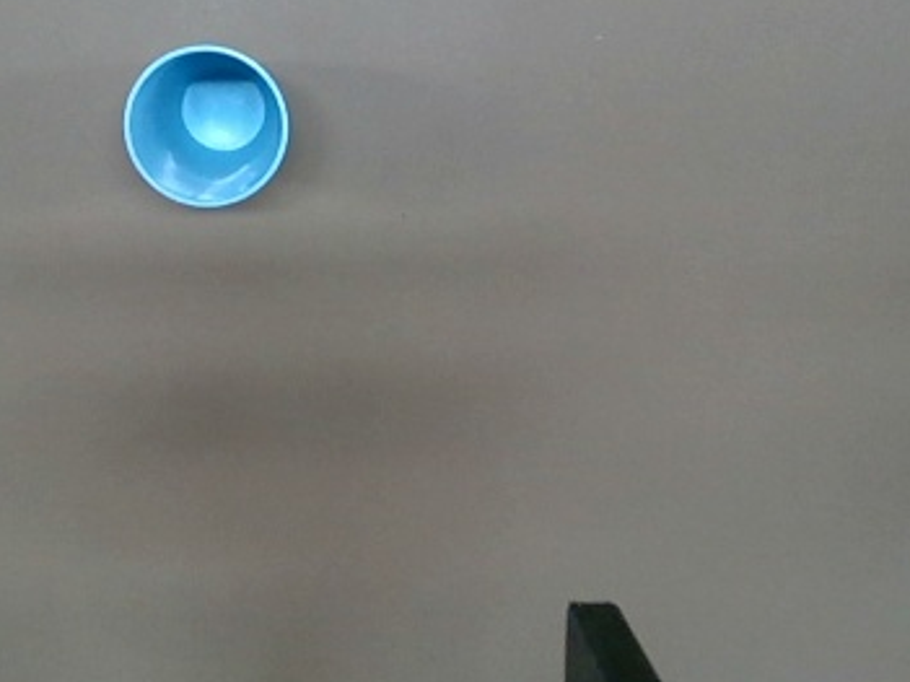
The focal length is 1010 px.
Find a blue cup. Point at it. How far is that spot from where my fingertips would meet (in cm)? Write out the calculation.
Where the fingertips would meet: pixel (274, 624), depth ≈ 16.4 cm
Blue cup: pixel (206, 117), depth ≈ 58.2 cm
Ahead = object depth - fingertip depth = 58.2 - 16.4 = 41.8 cm
Right of the fingertips ≈ -6.5 cm
Down from the fingertips ≈ -13.5 cm
Total distance = √(ahead² + right² + down²) = √(41.8² + (-6.5)² + (-13.5)²) = 44.4 cm
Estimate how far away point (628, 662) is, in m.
0.128
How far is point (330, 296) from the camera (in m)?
0.618
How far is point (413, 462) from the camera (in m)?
0.646
